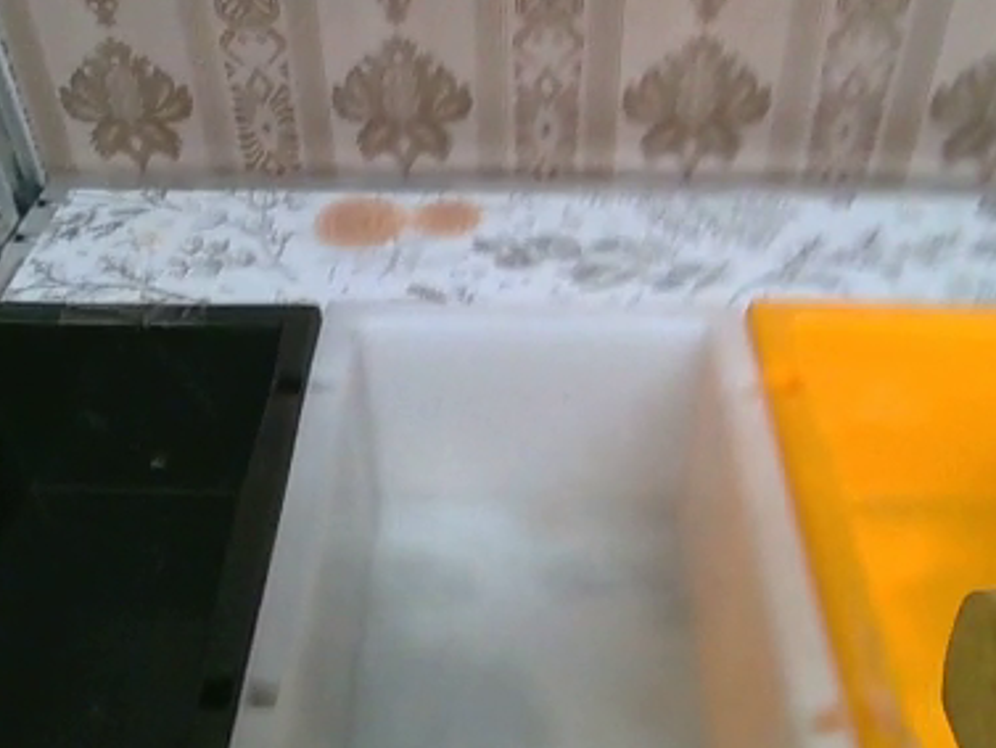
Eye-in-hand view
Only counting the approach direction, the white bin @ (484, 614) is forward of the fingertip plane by 16.4 centimeters.
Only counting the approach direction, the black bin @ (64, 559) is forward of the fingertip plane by 19.0 centimeters.
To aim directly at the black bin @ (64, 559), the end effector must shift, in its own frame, down.
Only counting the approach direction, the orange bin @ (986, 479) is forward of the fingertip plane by 18.8 centimeters.
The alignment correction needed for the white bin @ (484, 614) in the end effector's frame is 1.9 centimeters to the right and 15.7 centimeters down.
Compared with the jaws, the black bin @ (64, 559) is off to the left.
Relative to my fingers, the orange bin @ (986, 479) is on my right.
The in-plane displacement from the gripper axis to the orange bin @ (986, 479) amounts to 17.5 centimeters to the right and 12.5 centimeters down.
